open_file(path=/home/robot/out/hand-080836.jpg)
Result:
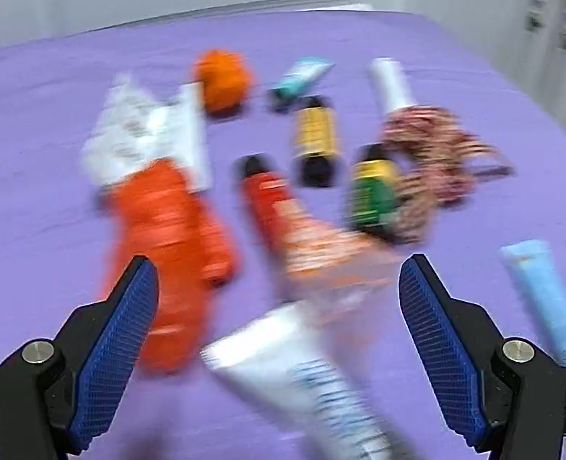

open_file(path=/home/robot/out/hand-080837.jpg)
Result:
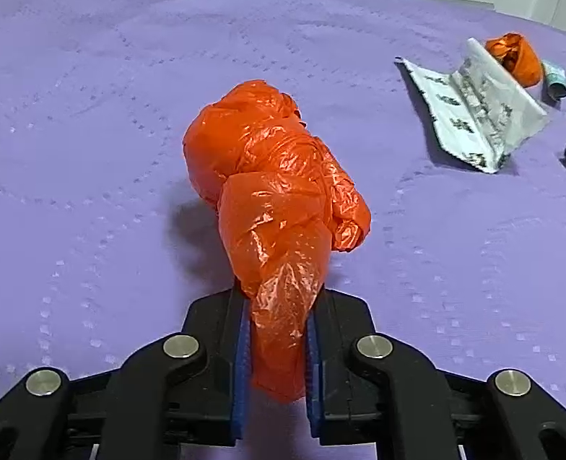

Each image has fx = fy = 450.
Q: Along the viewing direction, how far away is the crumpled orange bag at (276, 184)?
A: The crumpled orange bag at (276, 184) sits about 11.5 centimetres away.
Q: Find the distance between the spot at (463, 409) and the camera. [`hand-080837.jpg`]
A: 7.1 centimetres.
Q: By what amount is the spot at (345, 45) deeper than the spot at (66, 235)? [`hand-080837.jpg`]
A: The spot at (345, 45) is farther by 14.3 centimetres.
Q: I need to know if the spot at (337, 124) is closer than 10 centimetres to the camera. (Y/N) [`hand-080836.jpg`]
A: N
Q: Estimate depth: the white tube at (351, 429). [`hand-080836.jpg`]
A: Somewhere near 13.6 centimetres.
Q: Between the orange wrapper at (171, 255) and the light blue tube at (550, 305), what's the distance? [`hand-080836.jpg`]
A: roughly 17.6 centimetres
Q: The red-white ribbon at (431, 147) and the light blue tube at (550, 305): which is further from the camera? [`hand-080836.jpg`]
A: I think the red-white ribbon.
